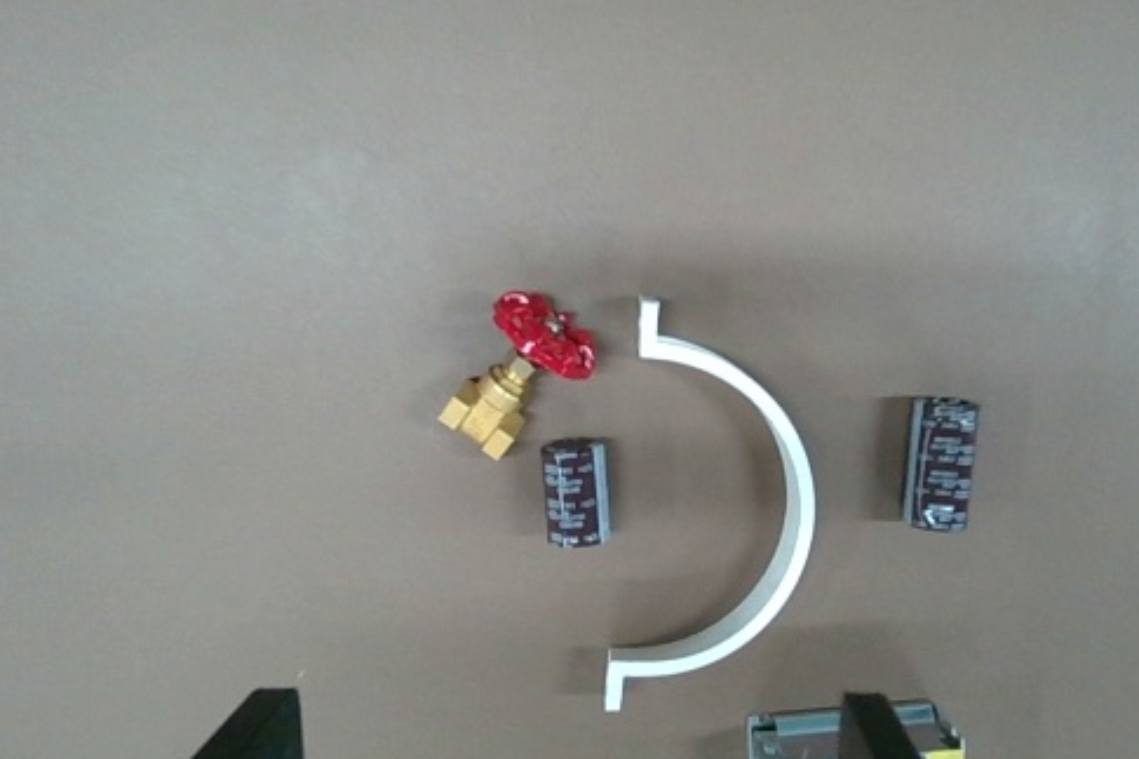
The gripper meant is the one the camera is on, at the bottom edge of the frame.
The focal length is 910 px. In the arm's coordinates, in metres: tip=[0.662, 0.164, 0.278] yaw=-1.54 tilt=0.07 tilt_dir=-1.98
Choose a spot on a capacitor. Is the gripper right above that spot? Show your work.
Capacitor: pixel (576, 471)
Where the gripper would land: (568, 469)
Error right in the picture: about 0.004 m
Error up in the picture: about -0.001 m
Picture right, in the arm's axes = (cos(yaw), sin(yaw)) = (cos(-1.54), sin(-1.54)) = (0.031, -1.000)
Picture up, in the arm's axes = (-sin(yaw), cos(yaw)) = (1.000, 0.031)
Move = error right * picture right + error up * picture up = 0.004 * (0.031, -1.000) + (-0.001) * (1.000, 0.031) = (-0.001, -0.004) m
New position = tip + move = (0.662, 0.164) + (-0.001, -0.004) = (0.661, 0.160) m
Length of the move = sqrt((-0.001)^2 + (-0.004)^2) = 0.004 m
Lined up (within 0.02 m)? 0.004 < 0.02, so yes
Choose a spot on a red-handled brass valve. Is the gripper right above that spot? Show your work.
Red-handled brass valve: pixel (543, 334)
Where the gripper would land: (568, 469)
Error right in the picture: about -0.009 m
Error up in the picture: about 0.062 m
Picture right, in the arm's axes = (cos(yaw), sin(yaw)) = (cos(-1.54), sin(-1.54)) = (0.031, -1.000)
Picture up, in the arm's axes = (-sin(yaw), cos(yaw)) = (1.000, 0.031)
Move = error right * picture right + error up * picture up = -0.009 * (0.031, -1.000) + 0.062 * (1.000, 0.031) = (0.062, 0.011) m
New position = tip + move = (0.662, 0.164) + (0.062, 0.011) = (0.724, 0.175) m
Length of the move = sqrt(0.062^2 + 0.011^2) = 0.063 m
Lined up (within 0.02 m)? 0.063 >= 0.02, so no
